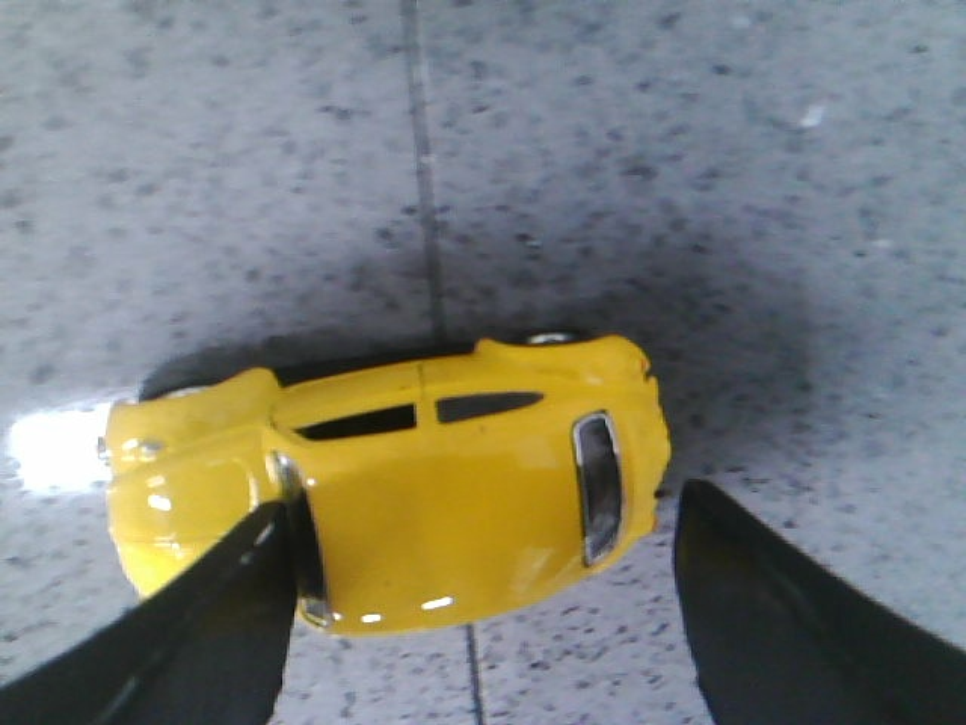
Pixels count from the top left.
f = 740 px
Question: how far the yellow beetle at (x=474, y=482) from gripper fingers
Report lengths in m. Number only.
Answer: 0.013

